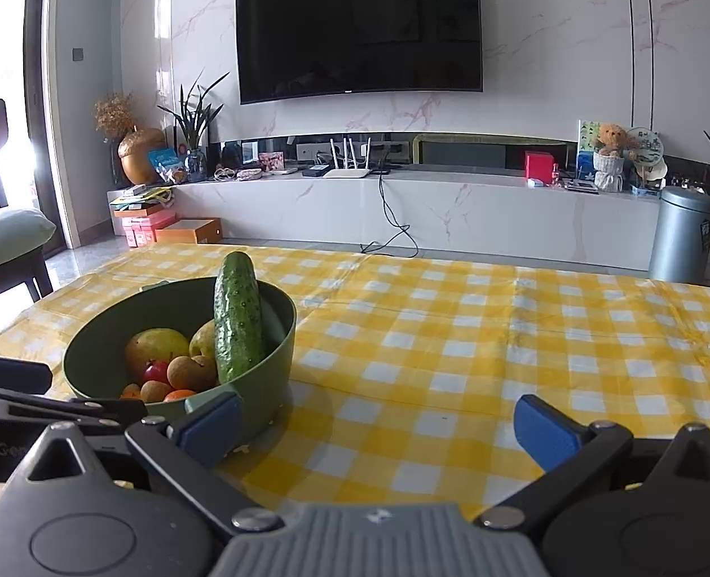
Distance of the spot at 658,192 from the lens?
4.8 ft

the depth at the spot at 314,173?
6.4 ft

what depth is the spot at 264,162 at
7.3 ft

What's the distance to the spot at 150,75 from the camera position?
7.4 ft

the depth at the spot at 198,58?
6.9 ft

How far off is the spot at 84,60 from the spot at 441,434?
10.2 ft

